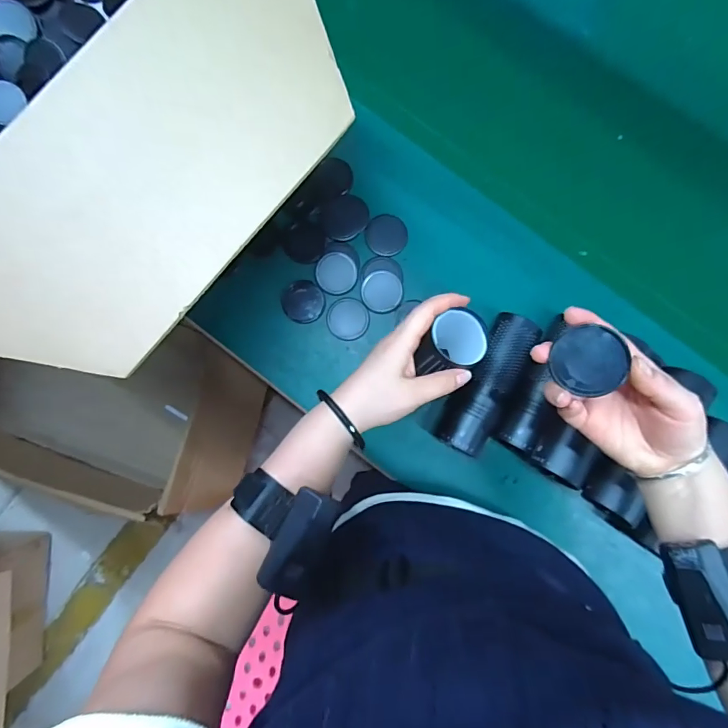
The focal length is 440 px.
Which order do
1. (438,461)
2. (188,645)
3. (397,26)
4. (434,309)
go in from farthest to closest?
(397,26), (438,461), (434,309), (188,645)

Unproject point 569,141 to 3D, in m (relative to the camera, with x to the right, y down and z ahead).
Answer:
(0.270, -0.293, 0.579)

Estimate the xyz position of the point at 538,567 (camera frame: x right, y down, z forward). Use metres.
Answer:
(0.145, 0.170, 0.366)

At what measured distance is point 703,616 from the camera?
278mm

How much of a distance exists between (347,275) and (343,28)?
0.330 m

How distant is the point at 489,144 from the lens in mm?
606

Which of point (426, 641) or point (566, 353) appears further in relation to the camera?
point (566, 353)

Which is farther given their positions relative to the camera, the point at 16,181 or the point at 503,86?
the point at 503,86

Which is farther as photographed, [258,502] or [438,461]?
[438,461]

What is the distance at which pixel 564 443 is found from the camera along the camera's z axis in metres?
0.434

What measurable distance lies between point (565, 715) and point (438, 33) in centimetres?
71.4

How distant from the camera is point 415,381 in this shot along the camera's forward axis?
359mm

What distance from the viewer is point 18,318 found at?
31.1 cm

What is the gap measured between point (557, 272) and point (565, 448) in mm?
226

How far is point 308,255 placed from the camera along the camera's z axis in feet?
1.774

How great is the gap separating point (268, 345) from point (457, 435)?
0.243 metres

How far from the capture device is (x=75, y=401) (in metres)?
1.056

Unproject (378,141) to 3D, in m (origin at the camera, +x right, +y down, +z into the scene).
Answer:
(0.018, -0.282, 0.556)

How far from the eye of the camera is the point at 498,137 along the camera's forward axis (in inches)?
23.73

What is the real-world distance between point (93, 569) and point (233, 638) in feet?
3.810

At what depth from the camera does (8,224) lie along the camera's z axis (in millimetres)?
319

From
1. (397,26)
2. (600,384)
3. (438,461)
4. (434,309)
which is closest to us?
(600,384)
